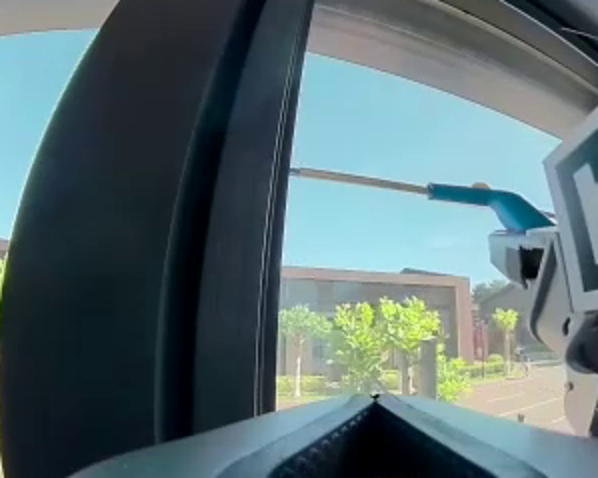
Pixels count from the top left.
the depth at the point at (x=381, y=147) in centimeters? Digits only.
45.0
From the camera, how far is the point at (x=499, y=159) in centimeters? Digits only.
47.0
In this picture, how far from the camera is the point at (x=105, y=349) in centimeters? Digits only.
11.6
From this vantage point, how far off is the point at (x=475, y=247) in centimeters? Digits only.
44.2
Tell me the distance from the viewpoint to the point at (x=493, y=41). [centimeters] Digits only.
43.3
Tell me whether the point at (x=583, y=249) is closer to the camera than the point at (x=443, y=239). (yes/no)
yes
Tell me how far it is between the point at (x=105, y=349) and the point at (x=443, y=239). [centimeters] Digits only.
45.1
